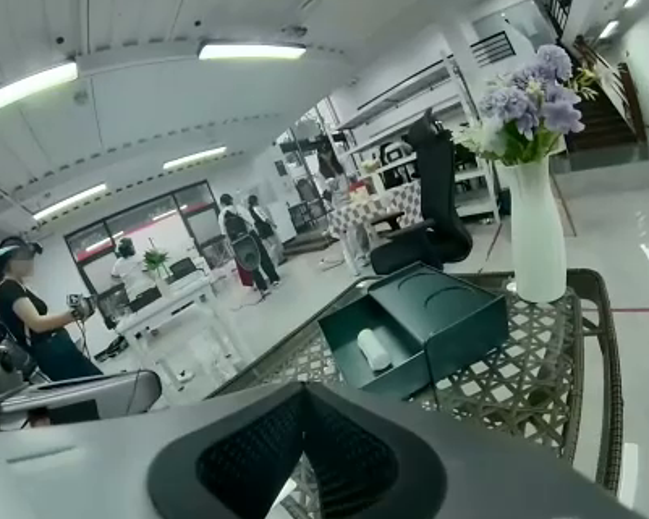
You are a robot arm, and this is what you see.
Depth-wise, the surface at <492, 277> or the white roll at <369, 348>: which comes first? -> Of the surface at <492, 277> and the white roll at <369, 348>, nearest the camera position is the white roll at <369, 348>.
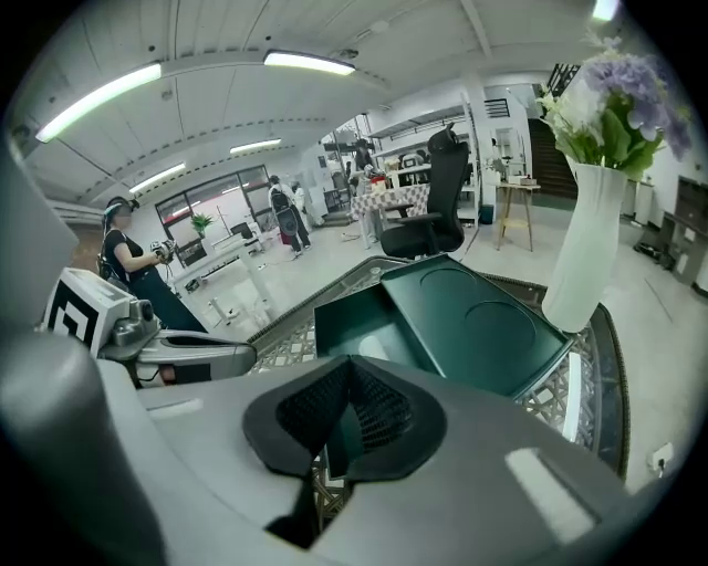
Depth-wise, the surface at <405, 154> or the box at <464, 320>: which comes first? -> Of the surface at <405, 154> and the box at <464, 320>, nearest the camera position is the box at <464, 320>.
